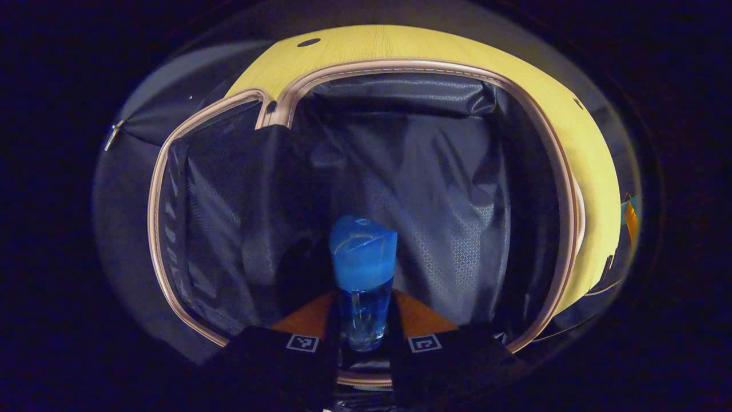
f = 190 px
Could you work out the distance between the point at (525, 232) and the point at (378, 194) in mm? 146 millimetres
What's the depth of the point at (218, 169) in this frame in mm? 140 millimetres
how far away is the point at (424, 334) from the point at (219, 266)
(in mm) 192 millimetres
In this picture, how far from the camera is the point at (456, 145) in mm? 157 millimetres
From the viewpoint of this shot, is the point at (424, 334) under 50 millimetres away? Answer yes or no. no
